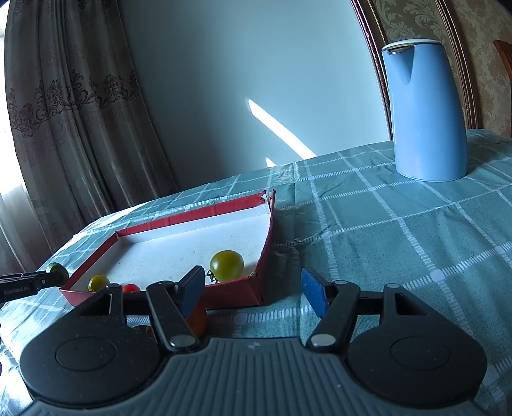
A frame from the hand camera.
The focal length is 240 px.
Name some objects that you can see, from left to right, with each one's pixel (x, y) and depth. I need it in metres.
1. green tomato: [97, 282], 0.267 m
2. red and white box: [143, 255], 0.367 m
3. red tomato: [197, 321], 0.178 m
4. green tomato: [225, 265], 0.233 m
5. blue pitcher: [429, 132], 0.277 m

